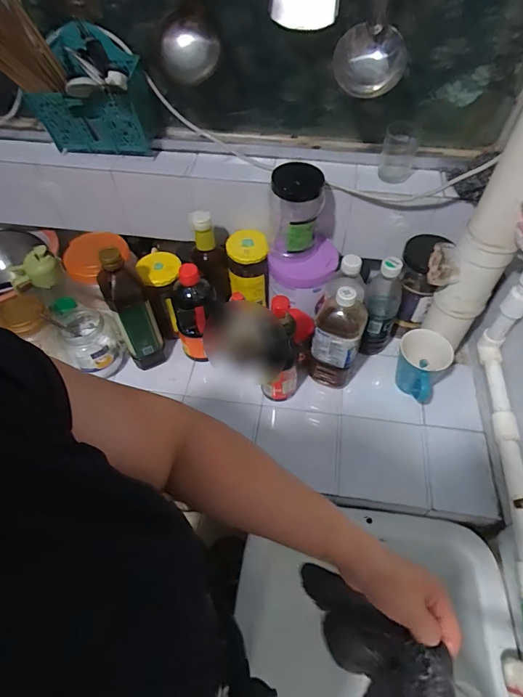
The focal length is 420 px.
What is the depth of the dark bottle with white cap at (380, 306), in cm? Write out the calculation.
Opposite edges: (387, 257), (377, 354)
Actual size ~ 17.9 cm
Size in the image = sqrt((387 - 377)**2 + (354 - 257)**2) = 98 px
Distance from the camera = focal length * actual size / size in the image = 420 * 17.9 / 98 = 76.7 cm
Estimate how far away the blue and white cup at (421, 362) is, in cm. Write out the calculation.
Opposite edges: (439, 334), (404, 393)
Actual size ~ 12.3 cm
Size in the image = sqrt((439 - 404)**2 + (393 - 334)**2) = 69 px
Distance from the camera = focal length * actual size / size in the image = 420 * 12.3 / 69 = 74.9 cm
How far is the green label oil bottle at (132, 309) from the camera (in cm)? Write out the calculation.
Opposite edges: (103, 249), (158, 365)
Actual size ~ 23.1 cm
Size in the image = sqrt((158 - 103)**2 + (365 - 249)**2) = 128 px
Distance from the camera = focal length * actual size / size in the image = 420 * 23.1 / 128 = 75.8 cm
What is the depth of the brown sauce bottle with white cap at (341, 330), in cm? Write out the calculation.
Opposite edges: (351, 286), (323, 384)
Actual size ~ 18.1 cm
Size in the image = sqrt((351 - 323)**2 + (384 - 286)**2) = 102 px
Distance from the camera = focal length * actual size / size in the image = 420 * 18.1 / 102 = 74.5 cm
